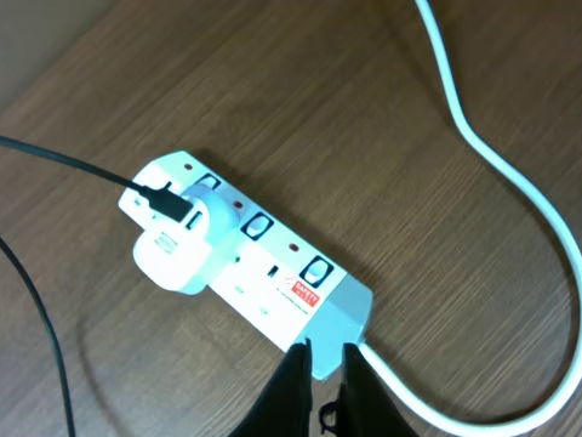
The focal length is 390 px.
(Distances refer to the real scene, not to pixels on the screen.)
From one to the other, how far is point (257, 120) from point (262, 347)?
0.180m

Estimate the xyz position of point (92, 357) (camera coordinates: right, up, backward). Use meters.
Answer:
(-0.147, -0.104, -0.306)

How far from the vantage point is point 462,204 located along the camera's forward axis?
0.271m

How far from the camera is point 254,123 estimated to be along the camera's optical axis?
1.088 feet

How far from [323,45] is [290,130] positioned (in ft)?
0.277

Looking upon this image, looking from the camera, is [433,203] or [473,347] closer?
[473,347]

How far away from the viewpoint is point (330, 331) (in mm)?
245

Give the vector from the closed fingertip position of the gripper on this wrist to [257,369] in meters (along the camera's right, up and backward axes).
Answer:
(-0.030, -0.069, -0.179)

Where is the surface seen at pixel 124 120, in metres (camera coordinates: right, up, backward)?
(-0.148, 0.087, -0.364)

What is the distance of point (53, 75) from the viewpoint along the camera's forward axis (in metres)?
0.401

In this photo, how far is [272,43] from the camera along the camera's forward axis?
351mm

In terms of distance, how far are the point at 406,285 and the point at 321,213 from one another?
81mm

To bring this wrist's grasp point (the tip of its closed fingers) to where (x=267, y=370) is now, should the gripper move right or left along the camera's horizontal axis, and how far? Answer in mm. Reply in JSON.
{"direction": "left", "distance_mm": 24}

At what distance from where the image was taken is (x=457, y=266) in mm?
260

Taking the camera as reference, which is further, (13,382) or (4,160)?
(4,160)

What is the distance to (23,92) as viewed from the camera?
0.403m

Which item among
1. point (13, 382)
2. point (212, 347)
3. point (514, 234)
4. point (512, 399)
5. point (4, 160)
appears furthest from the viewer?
point (4, 160)

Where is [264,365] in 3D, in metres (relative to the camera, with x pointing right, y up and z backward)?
(-0.017, -0.101, -0.273)

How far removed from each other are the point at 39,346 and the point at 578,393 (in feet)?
1.248

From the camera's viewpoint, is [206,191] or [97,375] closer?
[206,191]

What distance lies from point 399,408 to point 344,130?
0.203m

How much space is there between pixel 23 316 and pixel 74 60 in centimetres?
24.3

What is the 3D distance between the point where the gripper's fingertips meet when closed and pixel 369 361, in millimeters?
169

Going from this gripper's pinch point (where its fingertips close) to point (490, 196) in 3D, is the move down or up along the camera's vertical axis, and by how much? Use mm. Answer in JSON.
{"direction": "up", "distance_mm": 51}

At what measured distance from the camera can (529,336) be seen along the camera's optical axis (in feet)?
0.779

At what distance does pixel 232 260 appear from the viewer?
27.2cm

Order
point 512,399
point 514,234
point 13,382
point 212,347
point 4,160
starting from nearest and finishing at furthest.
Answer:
point 512,399 → point 514,234 → point 212,347 → point 13,382 → point 4,160
